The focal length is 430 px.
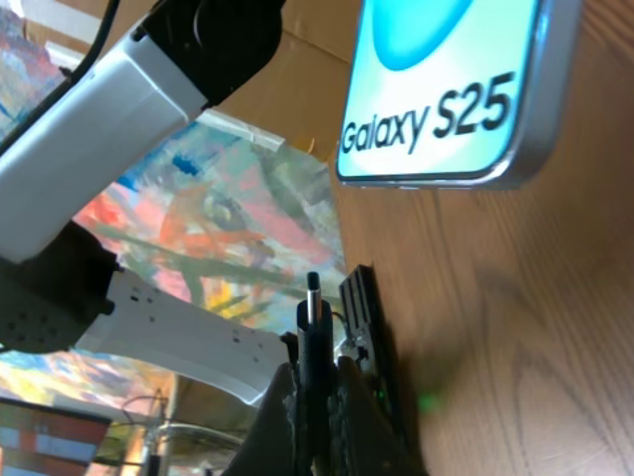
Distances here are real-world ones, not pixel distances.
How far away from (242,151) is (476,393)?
680 millimetres

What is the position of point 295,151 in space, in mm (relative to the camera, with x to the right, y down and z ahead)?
(-49, -189, 935)

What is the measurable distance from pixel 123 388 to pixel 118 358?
9.06 inches

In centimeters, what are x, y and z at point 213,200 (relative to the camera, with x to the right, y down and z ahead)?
(-24.7, -8.9, 101.0)

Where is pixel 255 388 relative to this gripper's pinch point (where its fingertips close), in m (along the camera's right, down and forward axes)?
(-0.058, 0.114, 0.328)

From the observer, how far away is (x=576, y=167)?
0.398 m

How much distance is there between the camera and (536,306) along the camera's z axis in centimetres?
39.4

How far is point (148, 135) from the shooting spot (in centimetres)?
25.7

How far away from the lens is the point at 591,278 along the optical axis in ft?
1.175

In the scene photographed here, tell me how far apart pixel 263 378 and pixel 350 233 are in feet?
1.208

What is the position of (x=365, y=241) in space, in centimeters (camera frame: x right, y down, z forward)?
(7.7, 0.5, 69.5)

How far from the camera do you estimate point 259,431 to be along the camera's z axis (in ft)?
0.222

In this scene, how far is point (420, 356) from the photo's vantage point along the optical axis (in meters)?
0.507

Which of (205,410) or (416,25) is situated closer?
(416,25)

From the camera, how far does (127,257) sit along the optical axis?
3.670 feet

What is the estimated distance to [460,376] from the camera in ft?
1.467

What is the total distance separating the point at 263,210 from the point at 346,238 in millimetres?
353

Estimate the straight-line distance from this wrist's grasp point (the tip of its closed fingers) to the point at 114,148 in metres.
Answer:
0.222

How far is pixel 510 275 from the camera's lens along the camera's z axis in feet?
1.406

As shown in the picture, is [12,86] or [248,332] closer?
[248,332]

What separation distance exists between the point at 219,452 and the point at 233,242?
82.5cm

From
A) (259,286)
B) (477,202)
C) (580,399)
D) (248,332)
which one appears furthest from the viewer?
(259,286)

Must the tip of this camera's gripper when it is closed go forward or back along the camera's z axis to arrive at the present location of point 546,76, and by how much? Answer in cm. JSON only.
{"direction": "back", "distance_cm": 3.4}

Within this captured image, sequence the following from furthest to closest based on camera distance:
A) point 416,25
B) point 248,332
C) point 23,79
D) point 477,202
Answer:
point 23,79
point 477,202
point 248,332
point 416,25

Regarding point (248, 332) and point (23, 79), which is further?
point (23, 79)

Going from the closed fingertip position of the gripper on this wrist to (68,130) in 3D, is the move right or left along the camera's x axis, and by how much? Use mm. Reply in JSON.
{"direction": "left", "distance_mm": 143}

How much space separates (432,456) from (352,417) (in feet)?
1.449
